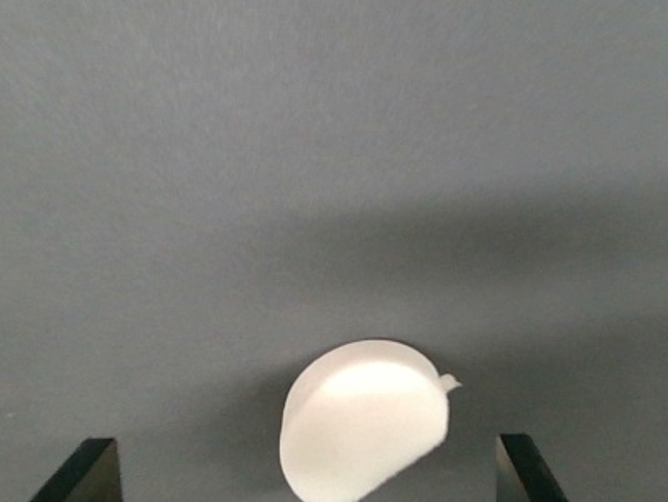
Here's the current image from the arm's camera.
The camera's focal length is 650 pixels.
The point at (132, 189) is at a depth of 9.4 in.
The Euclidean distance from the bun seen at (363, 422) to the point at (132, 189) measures 4.7 in.
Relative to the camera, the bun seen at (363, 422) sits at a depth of 9.2 in.
